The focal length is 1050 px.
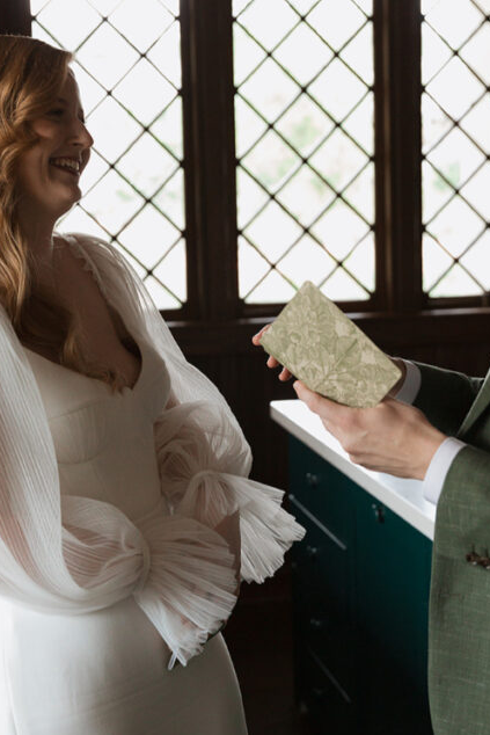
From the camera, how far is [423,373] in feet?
5.42

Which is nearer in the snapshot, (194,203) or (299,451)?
(299,451)

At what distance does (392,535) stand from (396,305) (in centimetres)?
195

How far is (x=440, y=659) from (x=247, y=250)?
2.98 m

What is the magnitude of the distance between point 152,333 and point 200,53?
94.7 inches

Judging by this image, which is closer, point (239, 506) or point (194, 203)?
point (239, 506)

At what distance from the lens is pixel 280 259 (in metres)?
4.20

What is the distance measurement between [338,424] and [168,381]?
456 mm

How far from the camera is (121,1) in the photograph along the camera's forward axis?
12.9ft

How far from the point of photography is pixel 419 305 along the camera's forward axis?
14.0 ft

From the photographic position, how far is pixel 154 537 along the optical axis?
156cm

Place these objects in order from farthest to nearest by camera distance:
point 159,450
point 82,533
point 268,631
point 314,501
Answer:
point 268,631 → point 314,501 → point 159,450 → point 82,533

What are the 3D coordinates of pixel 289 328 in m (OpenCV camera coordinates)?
(0.06, -0.05, 1.49)

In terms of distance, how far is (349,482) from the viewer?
8.92ft

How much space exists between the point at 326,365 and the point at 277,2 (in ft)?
9.77

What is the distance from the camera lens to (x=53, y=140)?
60.2 inches

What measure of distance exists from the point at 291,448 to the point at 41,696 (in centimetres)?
193

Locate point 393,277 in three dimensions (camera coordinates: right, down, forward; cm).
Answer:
(60, -36, 424)

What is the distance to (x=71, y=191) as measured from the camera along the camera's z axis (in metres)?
1.58

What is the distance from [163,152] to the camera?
4057mm

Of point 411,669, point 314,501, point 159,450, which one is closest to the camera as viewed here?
point 159,450

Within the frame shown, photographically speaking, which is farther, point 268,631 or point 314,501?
point 268,631

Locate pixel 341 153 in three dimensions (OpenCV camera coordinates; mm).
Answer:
(385, -856, 4211)
